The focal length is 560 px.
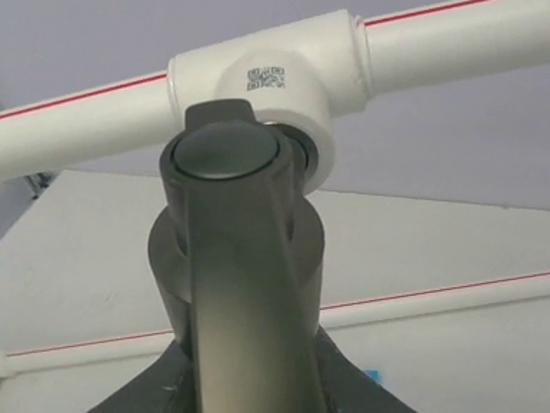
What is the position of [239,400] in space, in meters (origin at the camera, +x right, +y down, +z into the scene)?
(-0.005, 0.025, 0.071)

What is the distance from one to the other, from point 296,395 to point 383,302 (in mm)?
514

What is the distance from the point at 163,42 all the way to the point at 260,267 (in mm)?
620

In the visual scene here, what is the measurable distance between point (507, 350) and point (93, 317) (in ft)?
1.50

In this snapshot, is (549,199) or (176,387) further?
(549,199)

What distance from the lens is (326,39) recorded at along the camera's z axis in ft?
0.62

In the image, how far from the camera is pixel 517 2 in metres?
0.19

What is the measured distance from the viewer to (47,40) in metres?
0.73

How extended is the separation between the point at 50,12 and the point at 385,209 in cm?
47.1

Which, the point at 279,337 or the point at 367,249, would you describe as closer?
the point at 279,337

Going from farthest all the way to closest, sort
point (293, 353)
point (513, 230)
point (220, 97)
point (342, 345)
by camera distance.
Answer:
point (513, 230) → point (342, 345) → point (220, 97) → point (293, 353)

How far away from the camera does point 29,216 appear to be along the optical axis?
850 millimetres

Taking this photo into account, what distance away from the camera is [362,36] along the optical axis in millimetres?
190

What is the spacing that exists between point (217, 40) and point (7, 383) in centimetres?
45.4

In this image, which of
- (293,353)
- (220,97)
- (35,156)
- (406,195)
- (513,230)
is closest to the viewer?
(293,353)

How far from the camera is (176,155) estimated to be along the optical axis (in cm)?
10.7

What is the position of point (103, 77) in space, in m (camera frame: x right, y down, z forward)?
(-0.224, -0.167, 0.738)

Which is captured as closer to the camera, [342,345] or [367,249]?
[342,345]

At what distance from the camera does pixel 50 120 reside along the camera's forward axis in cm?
21.1

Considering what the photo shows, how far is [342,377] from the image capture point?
0.10 meters

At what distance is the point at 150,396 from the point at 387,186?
61.7 cm

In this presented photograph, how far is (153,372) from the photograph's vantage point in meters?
0.10

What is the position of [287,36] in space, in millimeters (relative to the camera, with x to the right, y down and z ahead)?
(4, -56, 192)
